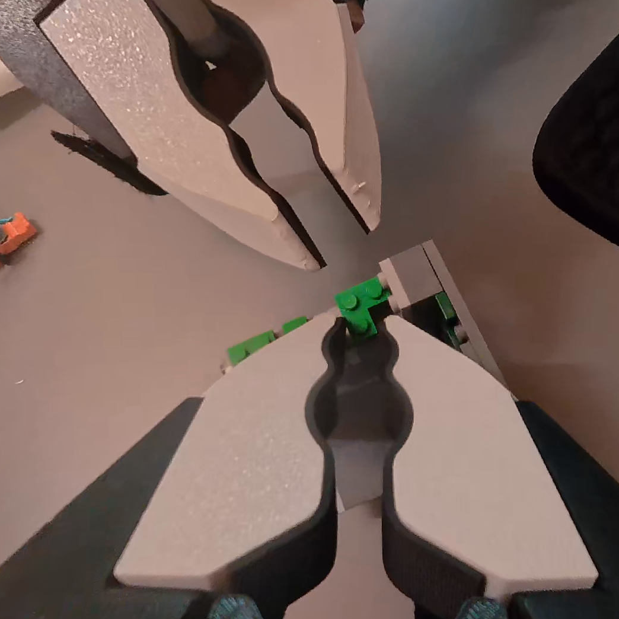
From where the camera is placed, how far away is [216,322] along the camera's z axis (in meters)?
0.294

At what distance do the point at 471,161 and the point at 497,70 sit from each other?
0.229 feet

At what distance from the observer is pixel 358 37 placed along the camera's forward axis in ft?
1.147

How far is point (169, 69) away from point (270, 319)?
16.5 cm

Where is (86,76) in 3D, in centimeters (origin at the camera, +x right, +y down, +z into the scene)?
(-5.7, -6.0, 14.0)

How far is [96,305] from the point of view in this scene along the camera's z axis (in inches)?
12.62

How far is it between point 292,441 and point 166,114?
9.8cm

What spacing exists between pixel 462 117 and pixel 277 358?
10.14 inches

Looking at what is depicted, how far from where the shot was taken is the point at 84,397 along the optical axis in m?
0.298

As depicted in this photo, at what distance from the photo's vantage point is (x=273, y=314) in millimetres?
287

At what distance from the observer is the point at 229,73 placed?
18.2cm

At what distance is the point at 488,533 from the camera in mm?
64

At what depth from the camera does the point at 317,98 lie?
5.15 inches

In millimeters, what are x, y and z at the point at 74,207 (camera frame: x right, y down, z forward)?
(-157, -66, 355)

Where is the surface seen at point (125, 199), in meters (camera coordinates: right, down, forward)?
(-0.120, -0.071, 0.346)

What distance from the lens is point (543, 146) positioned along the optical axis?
266mm
